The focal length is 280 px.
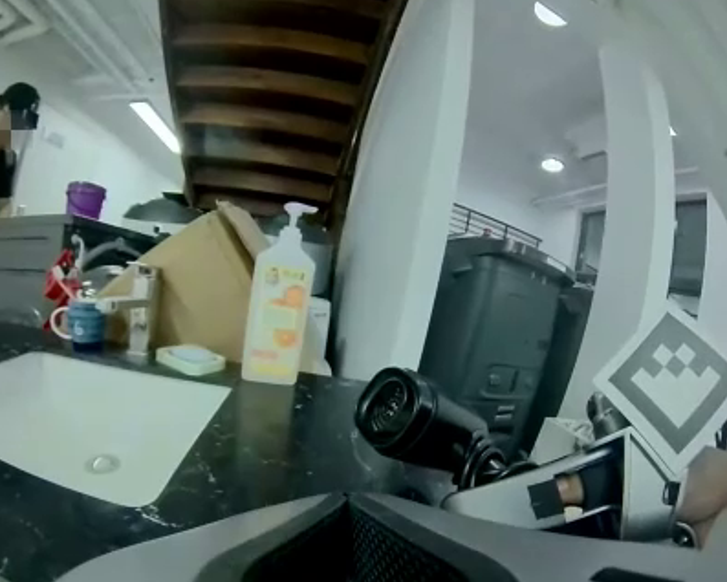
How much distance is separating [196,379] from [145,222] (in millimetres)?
1300

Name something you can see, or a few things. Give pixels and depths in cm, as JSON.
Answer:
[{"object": "dryer", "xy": [411, 418], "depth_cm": 17.6}]

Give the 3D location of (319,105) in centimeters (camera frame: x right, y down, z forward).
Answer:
(-27.5, -126.9, 176.7)

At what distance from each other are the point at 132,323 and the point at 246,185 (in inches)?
83.42

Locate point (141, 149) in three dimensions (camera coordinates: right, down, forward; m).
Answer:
(-2.621, -1.886, 2.765)

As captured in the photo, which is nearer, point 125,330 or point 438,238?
point 125,330

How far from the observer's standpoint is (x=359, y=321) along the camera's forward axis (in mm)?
1340

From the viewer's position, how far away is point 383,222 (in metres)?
1.263

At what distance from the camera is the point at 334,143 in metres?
1.989

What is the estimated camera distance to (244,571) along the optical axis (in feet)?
0.131

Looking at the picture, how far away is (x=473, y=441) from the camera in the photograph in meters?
0.190

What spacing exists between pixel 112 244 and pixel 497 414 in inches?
59.94

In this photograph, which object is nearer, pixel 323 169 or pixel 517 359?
pixel 517 359

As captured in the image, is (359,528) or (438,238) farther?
(438,238)

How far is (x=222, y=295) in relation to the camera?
0.489 metres

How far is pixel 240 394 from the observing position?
1.207 ft

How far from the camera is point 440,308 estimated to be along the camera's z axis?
1053 mm

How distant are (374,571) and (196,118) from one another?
2461 mm
